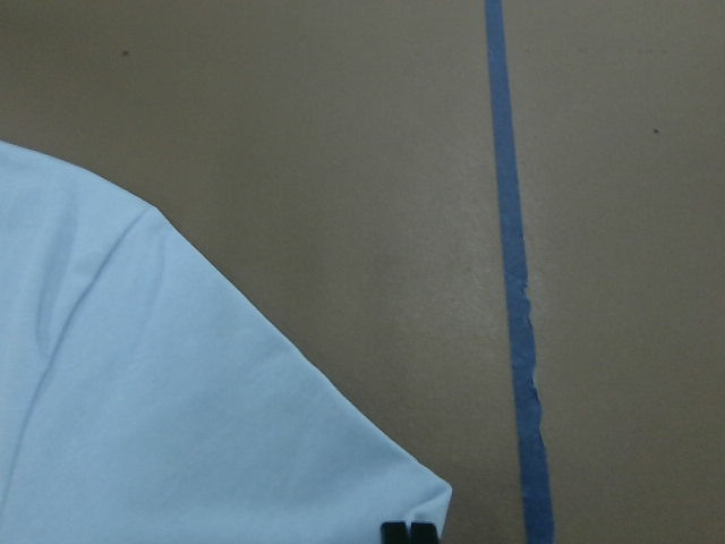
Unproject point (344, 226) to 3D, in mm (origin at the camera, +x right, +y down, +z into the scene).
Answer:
(-9, -21, 246)

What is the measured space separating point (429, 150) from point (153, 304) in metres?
0.151

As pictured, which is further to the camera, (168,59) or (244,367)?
(168,59)

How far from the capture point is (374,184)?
10.13 inches

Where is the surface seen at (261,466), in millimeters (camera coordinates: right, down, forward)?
(-39, 74, 196)

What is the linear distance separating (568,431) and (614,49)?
21.8 cm

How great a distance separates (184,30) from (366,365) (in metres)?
0.240

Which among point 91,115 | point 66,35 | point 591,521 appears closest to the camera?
point 591,521

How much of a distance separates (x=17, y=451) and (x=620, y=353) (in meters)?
0.240

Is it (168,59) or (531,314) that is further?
(168,59)

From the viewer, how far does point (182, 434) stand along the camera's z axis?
0.666 feet

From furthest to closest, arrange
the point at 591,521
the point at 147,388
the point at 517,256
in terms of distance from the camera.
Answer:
the point at 517,256 > the point at 147,388 > the point at 591,521

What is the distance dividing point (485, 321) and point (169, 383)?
0.435 ft

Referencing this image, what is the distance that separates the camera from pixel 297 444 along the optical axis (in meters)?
0.199

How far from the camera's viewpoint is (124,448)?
20.1 cm

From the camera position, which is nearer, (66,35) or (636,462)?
(636,462)

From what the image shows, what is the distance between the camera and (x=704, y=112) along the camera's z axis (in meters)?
0.269

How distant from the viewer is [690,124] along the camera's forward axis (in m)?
0.266

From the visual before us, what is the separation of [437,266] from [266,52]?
170mm

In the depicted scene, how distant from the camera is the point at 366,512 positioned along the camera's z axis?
185mm

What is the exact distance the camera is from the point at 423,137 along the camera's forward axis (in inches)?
10.61

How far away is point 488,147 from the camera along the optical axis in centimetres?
26.4

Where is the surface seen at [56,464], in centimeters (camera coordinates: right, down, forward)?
(-11.7, 7.4, 19.8)
